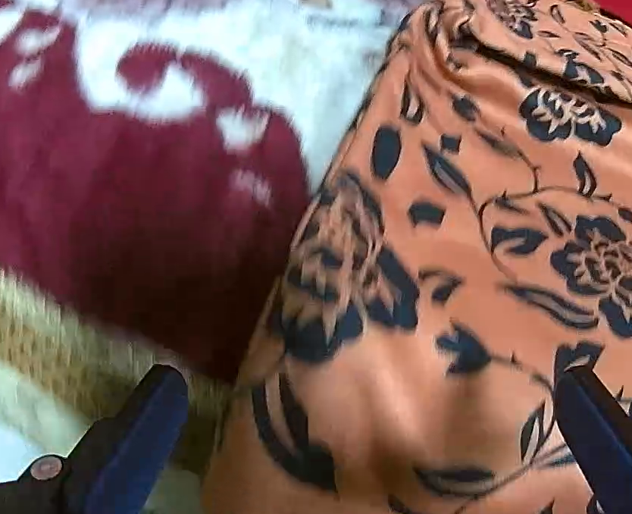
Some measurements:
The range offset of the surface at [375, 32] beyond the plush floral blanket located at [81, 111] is 8.5 centimetres.
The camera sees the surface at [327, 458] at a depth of 13.0 centimetres.
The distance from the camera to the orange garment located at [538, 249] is 17.3 centimetres.
